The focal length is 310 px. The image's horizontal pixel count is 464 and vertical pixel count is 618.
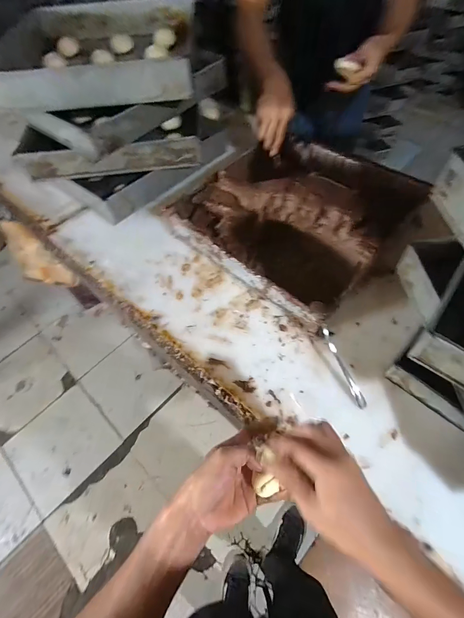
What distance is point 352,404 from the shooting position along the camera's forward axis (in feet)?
1.62

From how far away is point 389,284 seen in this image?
0.65 m

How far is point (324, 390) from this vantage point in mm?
510

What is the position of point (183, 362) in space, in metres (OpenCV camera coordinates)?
(-0.087, 0.097, 0.565)

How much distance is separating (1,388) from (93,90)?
1.47m

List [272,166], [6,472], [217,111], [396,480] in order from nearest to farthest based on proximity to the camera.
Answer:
[396,480], [272,166], [217,111], [6,472]

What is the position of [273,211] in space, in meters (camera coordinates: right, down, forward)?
(0.086, -0.201, 0.641)

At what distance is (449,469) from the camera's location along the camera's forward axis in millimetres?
436

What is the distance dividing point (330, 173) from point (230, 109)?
450 mm

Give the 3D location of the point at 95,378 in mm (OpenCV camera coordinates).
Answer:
(-641, 325, 1458)

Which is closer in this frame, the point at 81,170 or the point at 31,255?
the point at 81,170

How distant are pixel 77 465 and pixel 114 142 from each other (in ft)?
4.16

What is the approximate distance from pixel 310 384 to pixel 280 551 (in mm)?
894

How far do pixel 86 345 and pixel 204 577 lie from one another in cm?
119.4

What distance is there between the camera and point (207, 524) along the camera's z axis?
30.9cm

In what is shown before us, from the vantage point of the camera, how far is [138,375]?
4.715ft

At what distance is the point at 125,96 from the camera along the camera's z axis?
621 millimetres

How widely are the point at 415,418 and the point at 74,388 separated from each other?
1411 millimetres

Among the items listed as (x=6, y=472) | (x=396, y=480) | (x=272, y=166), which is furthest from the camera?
(x=6, y=472)

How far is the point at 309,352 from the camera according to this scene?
549 millimetres

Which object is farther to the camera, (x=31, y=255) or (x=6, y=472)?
(x=6, y=472)

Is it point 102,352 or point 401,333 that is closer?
point 401,333

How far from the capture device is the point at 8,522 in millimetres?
1194
